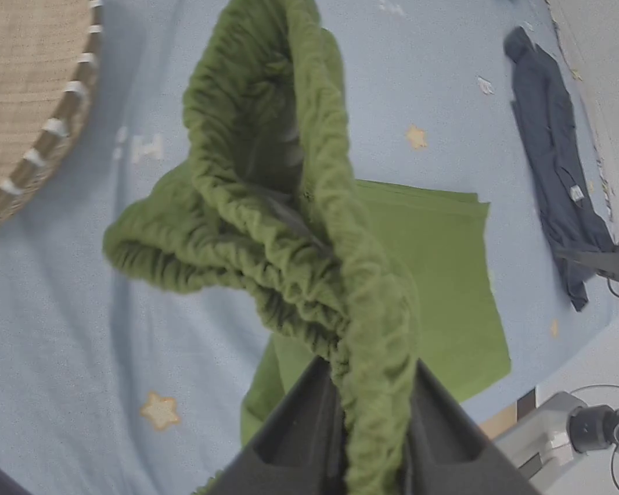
Checking: how far is pixel (135, 67) from my camera right now?
~0.263m.

What's the camera depth reading for pixel (511, 137)?
~0.453m.

So which is further, pixel (132, 315) or pixel (426, 69)?
Pixel (426, 69).

What depth would a depth sensor at the camera report for pixel (551, 416)?
~0.411m.

Where along the depth axis is pixel (561, 324), counting from the camera?
~0.460m.

Tell me the distance from the camera to pixel (390, 20).
~0.378m.

